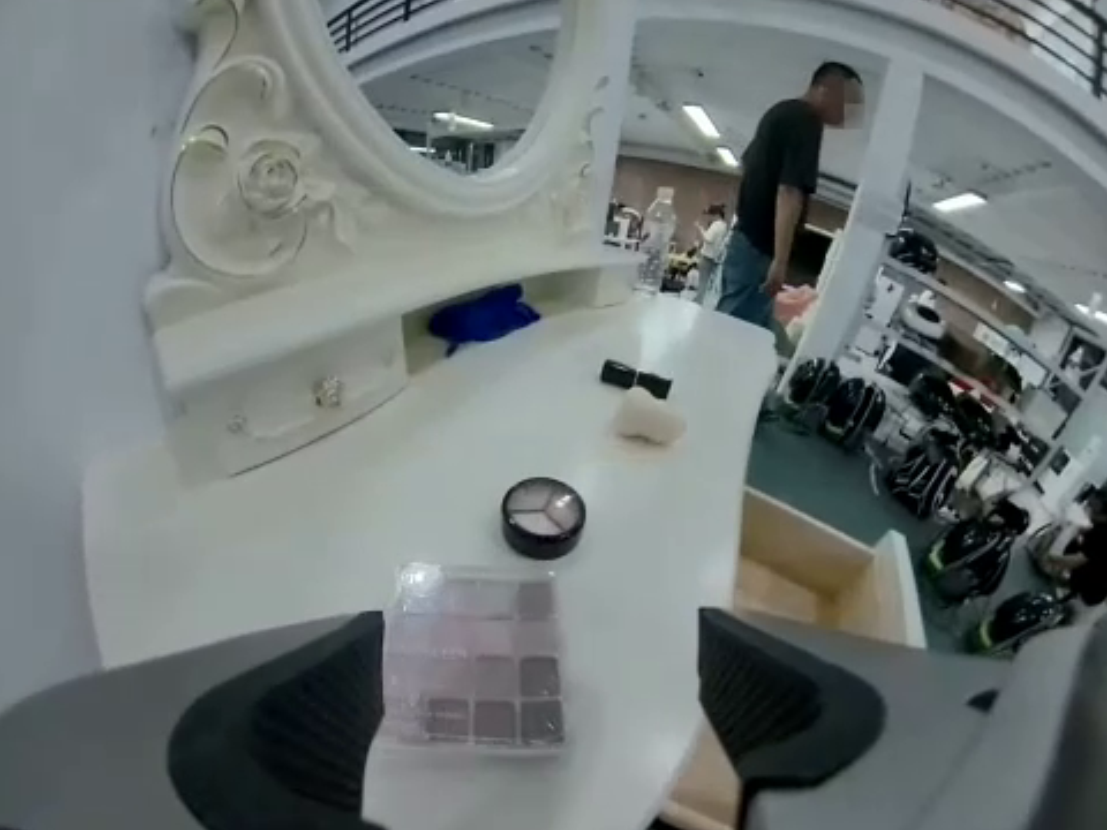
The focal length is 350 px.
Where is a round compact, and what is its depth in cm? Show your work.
Location: (540, 517)
Edge pixels: (501, 518), (584, 518)
Size in pixels = 584 − 501 = 83 px
Actual size ≈ 4.7 cm
Distance = focal length × actual size / size in pixels = 350 × 4.7 / 83 = 19.8 cm
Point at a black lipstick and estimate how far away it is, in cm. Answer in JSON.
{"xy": [635, 376], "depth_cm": 34.8}
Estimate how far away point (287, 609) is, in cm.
14.4
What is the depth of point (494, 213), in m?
0.42
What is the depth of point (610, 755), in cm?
11.6
